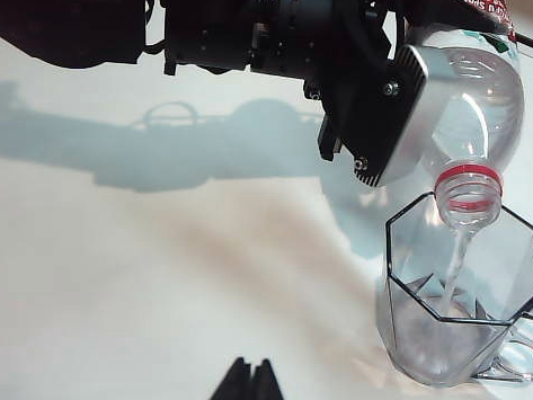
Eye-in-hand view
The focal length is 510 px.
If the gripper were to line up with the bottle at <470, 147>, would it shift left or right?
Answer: right
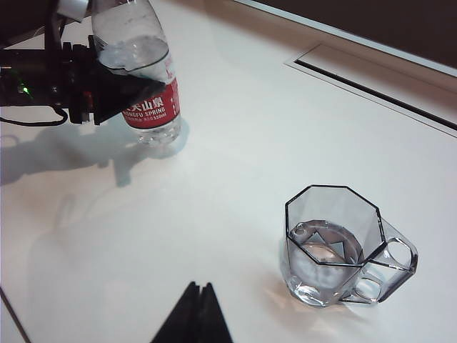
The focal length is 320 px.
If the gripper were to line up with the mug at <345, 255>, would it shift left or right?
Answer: right
